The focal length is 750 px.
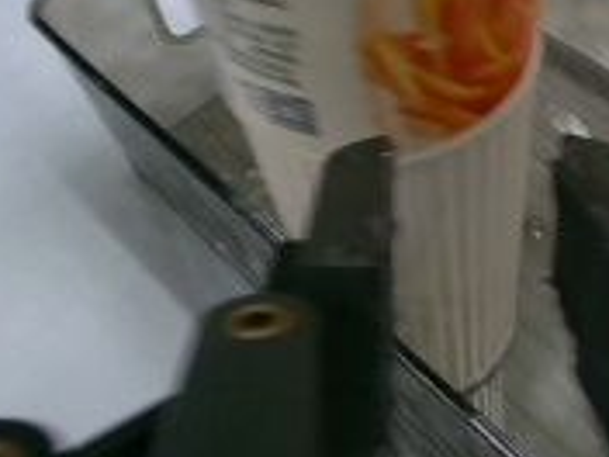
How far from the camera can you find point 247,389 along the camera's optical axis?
63mm

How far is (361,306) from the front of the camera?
76 millimetres

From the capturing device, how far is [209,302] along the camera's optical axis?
246 millimetres

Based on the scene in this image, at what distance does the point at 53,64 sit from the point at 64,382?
0.142 metres

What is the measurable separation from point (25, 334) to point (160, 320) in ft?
0.142

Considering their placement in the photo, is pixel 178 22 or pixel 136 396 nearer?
pixel 136 396

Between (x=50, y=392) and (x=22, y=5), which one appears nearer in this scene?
(x=50, y=392)

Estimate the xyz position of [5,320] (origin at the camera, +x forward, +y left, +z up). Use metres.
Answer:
(0.259, 0.094, -0.028)

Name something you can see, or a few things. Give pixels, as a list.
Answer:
- cream pump bottle (371, 1)

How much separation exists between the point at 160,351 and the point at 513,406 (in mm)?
107

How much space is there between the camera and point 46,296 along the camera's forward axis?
0.855 ft

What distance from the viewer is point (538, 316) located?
220 millimetres

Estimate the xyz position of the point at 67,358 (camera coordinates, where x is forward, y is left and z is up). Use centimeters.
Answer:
(24.7, 7.1, -3.9)

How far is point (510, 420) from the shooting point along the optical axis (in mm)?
207

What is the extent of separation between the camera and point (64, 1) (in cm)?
22.4

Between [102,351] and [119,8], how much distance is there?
0.347 feet

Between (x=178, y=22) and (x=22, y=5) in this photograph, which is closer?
(x=178, y=22)

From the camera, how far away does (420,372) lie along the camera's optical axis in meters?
0.137
